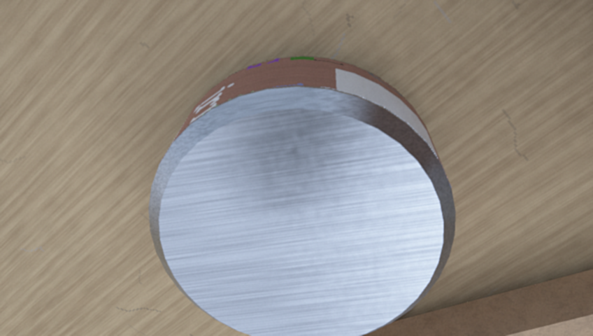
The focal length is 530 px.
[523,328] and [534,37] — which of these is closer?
[534,37]

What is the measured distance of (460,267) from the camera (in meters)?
0.189

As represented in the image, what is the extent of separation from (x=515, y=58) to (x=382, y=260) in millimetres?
70

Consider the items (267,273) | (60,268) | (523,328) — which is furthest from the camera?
(60,268)

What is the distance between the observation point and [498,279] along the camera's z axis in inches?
7.49

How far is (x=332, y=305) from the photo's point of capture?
15.4 cm

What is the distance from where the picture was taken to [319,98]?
0.127 meters

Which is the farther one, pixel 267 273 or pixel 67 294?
pixel 67 294

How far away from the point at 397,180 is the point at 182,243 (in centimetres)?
6.1

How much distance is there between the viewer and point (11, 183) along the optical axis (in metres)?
0.182

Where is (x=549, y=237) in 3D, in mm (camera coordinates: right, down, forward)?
(86, 23, 181)

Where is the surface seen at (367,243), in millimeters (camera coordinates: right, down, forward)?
(19, 21, 143)

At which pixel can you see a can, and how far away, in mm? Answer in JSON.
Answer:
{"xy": [303, 202], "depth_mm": 138}

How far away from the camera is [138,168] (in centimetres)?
17.6

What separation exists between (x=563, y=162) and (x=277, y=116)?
98mm

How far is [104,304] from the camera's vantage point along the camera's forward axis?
20.5cm

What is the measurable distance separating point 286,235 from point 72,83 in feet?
0.270

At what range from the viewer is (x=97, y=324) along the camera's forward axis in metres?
0.210
